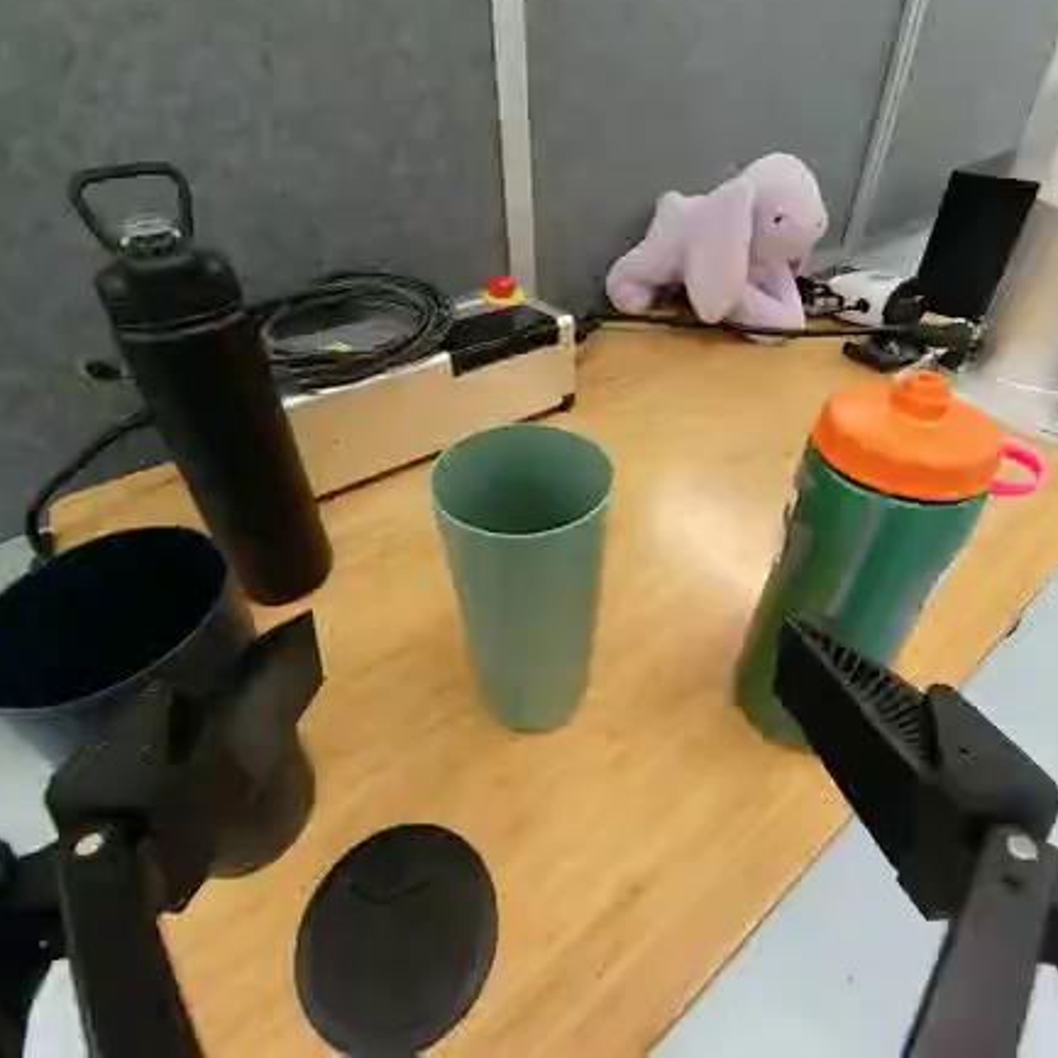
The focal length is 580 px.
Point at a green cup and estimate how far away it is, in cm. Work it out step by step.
Location: (519, 494)
Endpoints: (522, 426), (522, 729)
Span in the image = 729 - 426 = 303 px
Actual span ~ 17.3 cm
Depth = focal length * actual span / span in the image = 580 * 17.3 / 303 = 33.1 cm
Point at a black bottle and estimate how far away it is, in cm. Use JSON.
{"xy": [172, 294], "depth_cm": 30.1}
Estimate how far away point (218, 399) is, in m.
0.34
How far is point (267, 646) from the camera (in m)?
0.15
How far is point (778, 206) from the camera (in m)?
0.67
